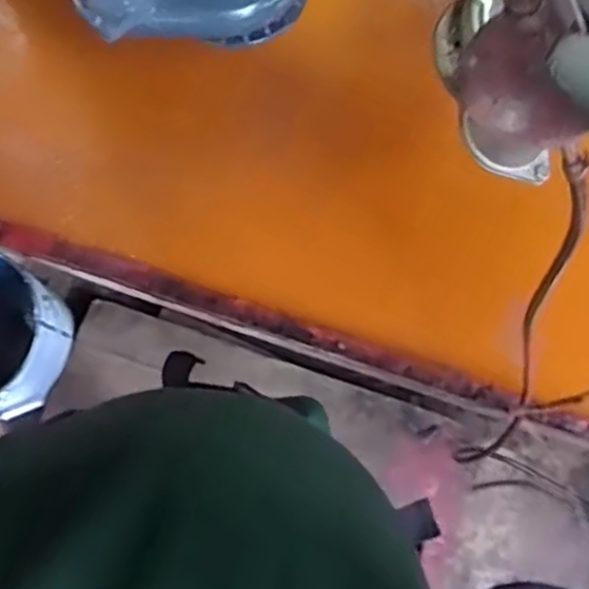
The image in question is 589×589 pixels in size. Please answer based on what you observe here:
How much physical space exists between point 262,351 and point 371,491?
40.71 inches

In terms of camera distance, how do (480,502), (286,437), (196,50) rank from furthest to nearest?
(480,502) > (196,50) > (286,437)

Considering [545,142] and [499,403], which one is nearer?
[545,142]

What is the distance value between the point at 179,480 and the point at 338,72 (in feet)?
3.389

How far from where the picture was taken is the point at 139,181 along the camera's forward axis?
1.345m

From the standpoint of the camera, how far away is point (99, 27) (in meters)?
0.693

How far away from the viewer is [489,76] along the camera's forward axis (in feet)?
1.090

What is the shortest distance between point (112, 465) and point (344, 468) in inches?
7.83

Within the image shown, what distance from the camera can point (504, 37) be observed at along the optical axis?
1.077 ft

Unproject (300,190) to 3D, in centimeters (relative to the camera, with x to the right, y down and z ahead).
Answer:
(1.1, -19.9, 130.6)

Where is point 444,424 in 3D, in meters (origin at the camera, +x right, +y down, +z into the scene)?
(0.327, 0.268, 1.626)

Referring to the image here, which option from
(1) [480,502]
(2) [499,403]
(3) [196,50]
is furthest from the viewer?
(1) [480,502]

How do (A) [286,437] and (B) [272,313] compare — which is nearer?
(A) [286,437]

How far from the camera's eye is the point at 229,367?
156.4 centimetres

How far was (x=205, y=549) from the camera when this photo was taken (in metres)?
0.364

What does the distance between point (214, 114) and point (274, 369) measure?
55.2 centimetres

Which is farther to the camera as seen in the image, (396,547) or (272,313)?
(272,313)

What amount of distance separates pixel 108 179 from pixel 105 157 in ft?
0.151

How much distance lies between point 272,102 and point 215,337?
539 millimetres

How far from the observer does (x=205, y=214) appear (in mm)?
1329

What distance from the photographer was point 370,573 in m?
0.417

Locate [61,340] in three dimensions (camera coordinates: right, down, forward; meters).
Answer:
(-0.472, 0.082, 1.491)

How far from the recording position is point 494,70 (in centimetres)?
33.0
